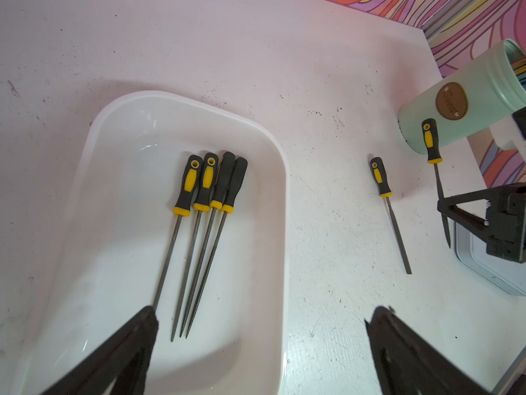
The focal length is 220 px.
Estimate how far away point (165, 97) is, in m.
0.19
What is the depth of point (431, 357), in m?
0.07
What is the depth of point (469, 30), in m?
0.56
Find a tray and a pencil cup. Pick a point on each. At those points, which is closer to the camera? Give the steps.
Tray: at (155, 126), depth ≈ 21.6 cm
Pencil cup: at (481, 93), depth ≈ 32.3 cm
Compare the depths: 21.6 < 32.3
Closer: tray
